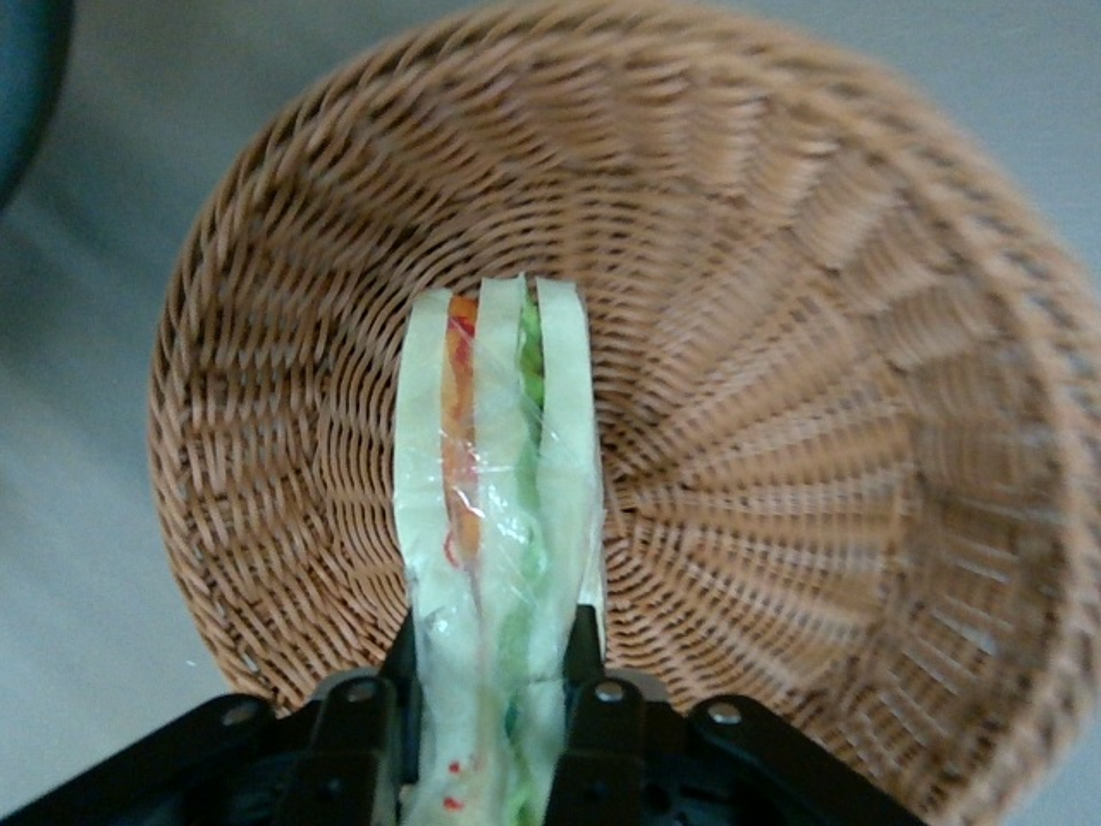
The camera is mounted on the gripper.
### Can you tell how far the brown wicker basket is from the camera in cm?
20.7 cm.

